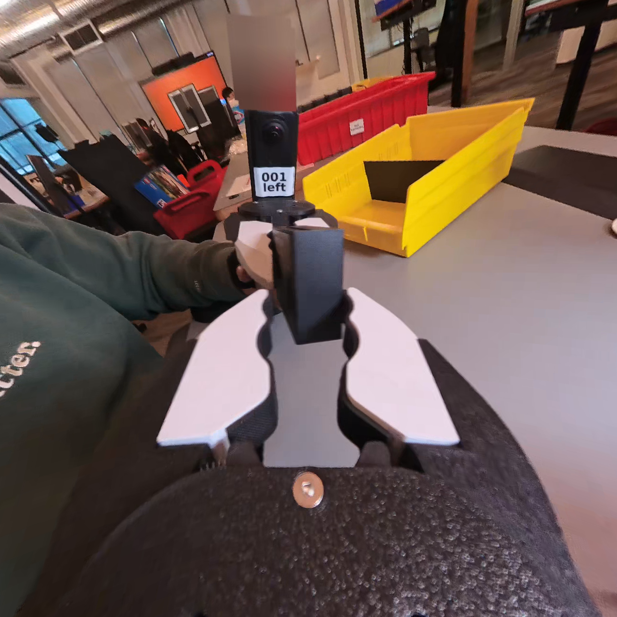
Looking at this photo, what's the depth of the red bin seen at 360,113, in millimeters? No need to be exact.
717 mm

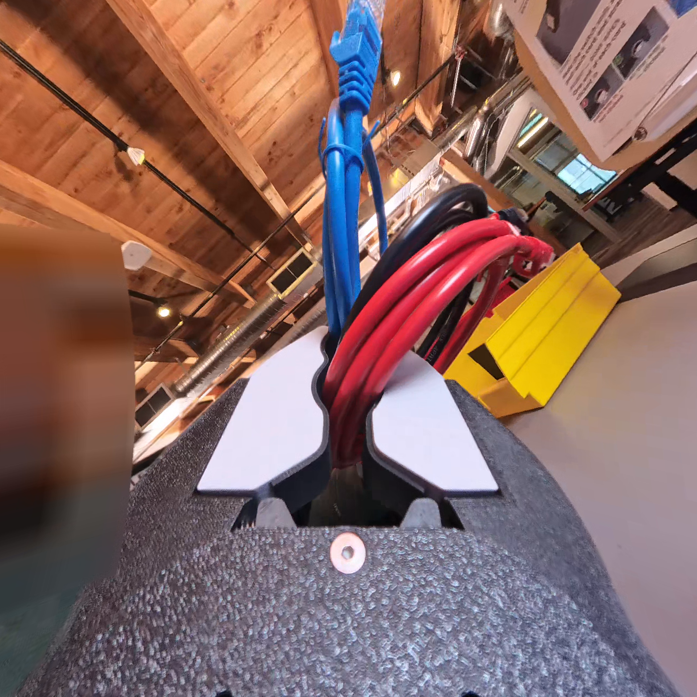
Looking at this photo, what's the depth of the yellow bin seen at 535,339, in millimeters? No need to be exact.
370 mm

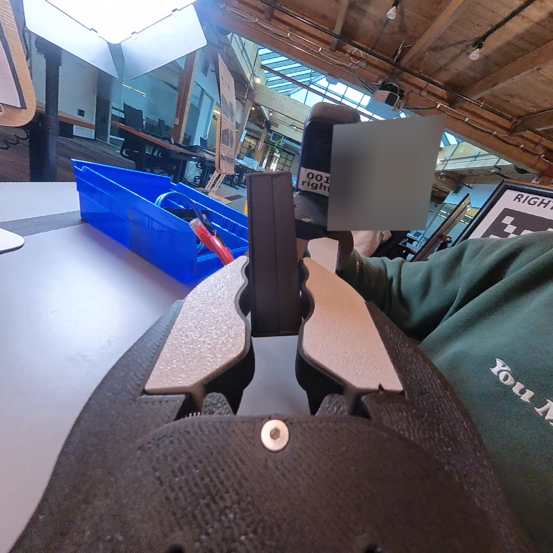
Looking at this photo, what's the depth of the blue bin seen at 134,221, in millimeters? No need to be exact.
378 mm

